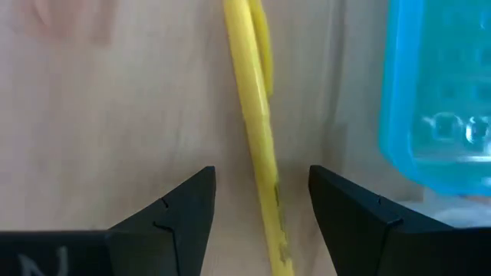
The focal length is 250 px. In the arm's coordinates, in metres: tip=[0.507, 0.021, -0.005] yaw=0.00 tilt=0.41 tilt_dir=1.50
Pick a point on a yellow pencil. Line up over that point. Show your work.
Yellow pencil: pixel (257, 131)
Going straight down, the gripper lands at: (268, 180)
Offset right in the picture ≈ -0.005 m
Offset up in the picture ≈ 0.021 m
Picture right, in the arm's axes = (cos(yaw), sin(yaw)) = (cos(0.00), sin(0.00)) = (1.000, 0.000)
Picture up, in the arm's axes = (-sin(yaw), cos(yaw)) = (0.000, 1.000)
Move = offset right × picture right + offset up × picture up = -0.005 × (1.000, 0.000) + 0.021 × (0.000, 1.000) = (-0.005, 0.021) m
Target = tip + move = (0.507, 0.021) + (-0.005, 0.021) = (0.502, 0.042) m
Distance to move = √((-0.005)² + 0.021²) = 0.022 m
Already lined up (within 0.02 m)? 0.022 ≥ 0.02, so no
